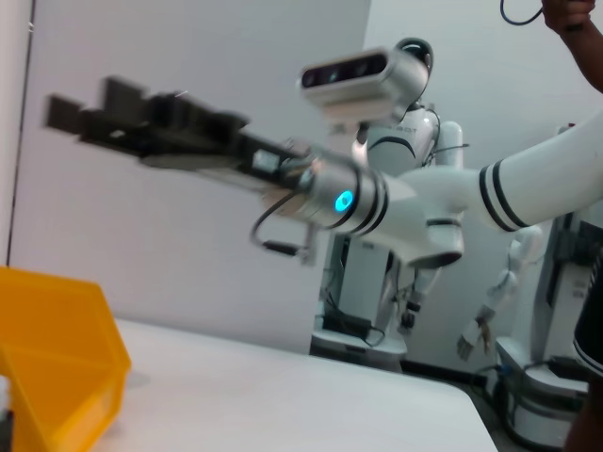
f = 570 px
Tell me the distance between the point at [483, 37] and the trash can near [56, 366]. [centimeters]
~253.4 centimeters
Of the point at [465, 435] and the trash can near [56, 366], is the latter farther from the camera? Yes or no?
No
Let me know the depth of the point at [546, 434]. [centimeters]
~233.5 centimeters
